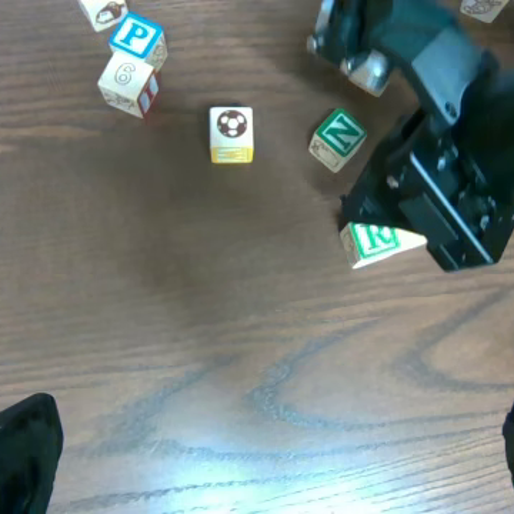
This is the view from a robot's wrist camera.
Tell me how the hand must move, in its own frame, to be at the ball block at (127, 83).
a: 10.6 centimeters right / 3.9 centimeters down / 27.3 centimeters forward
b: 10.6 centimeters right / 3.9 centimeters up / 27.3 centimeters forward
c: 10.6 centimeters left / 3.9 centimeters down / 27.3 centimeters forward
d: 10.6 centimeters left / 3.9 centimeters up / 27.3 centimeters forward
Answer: d
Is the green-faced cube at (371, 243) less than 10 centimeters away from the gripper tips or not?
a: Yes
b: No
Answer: b
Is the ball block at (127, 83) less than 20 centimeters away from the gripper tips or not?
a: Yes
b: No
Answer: b
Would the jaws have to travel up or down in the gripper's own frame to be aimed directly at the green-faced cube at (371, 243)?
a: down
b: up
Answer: a
